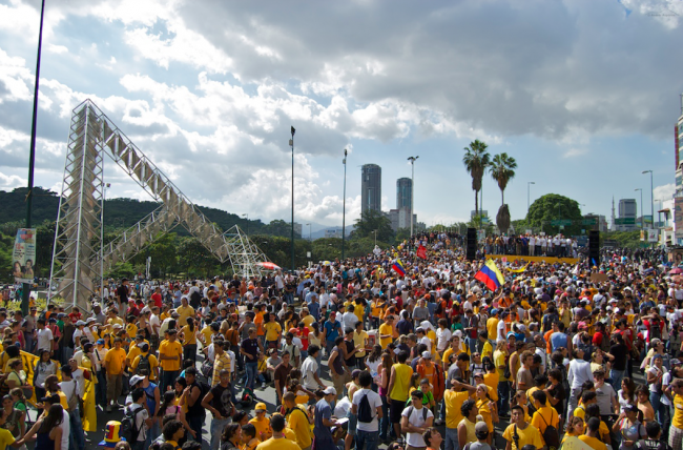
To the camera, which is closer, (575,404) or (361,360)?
(575,404)

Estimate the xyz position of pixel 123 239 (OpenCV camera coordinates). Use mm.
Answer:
(-11932, 776, 25938)

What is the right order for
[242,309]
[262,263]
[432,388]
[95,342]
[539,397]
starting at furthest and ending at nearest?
[262,263] → [242,309] → [95,342] → [432,388] → [539,397]

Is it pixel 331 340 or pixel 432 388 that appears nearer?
pixel 432 388

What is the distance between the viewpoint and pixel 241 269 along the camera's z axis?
2912 cm

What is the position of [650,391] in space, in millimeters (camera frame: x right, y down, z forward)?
(5116, 2754, 7836)

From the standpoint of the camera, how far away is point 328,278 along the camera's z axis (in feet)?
68.3

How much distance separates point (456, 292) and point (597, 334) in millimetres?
6365

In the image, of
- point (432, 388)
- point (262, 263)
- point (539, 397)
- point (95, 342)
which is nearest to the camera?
point (539, 397)

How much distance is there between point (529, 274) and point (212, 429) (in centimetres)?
1937

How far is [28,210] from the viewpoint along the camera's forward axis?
40.5ft

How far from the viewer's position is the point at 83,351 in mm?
8562

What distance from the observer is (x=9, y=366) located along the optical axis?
7.29 meters

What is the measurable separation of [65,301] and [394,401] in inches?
583

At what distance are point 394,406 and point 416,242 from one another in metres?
35.5

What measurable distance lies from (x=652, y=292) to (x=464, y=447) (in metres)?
14.0

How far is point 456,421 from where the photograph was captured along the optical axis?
6277 mm

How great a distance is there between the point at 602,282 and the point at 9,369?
19737mm

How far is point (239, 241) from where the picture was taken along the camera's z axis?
30.3m

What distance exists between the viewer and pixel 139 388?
633 centimetres

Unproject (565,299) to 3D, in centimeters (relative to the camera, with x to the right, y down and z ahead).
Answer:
(591, 195, 1249)

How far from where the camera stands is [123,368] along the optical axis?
8.99m

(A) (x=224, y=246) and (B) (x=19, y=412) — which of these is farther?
(A) (x=224, y=246)
